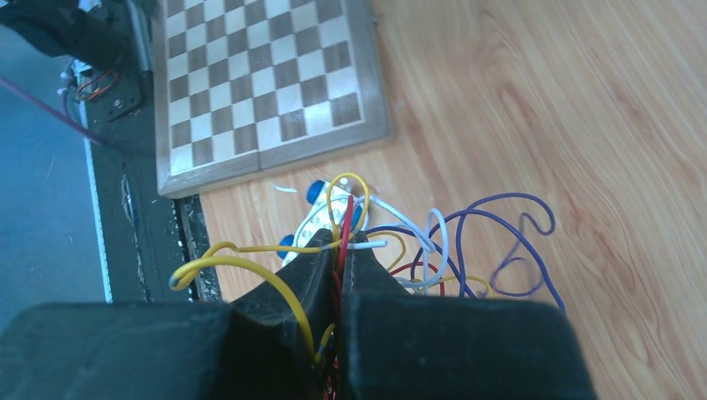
foreground pick, the surface at (237, 181) vs the surface at (473, 197): surface at (473, 197)
depth of the surface at (162, 363) (m): 0.031
z offset the surface at (551, 171) from the surface at (261, 317) (m): 0.247
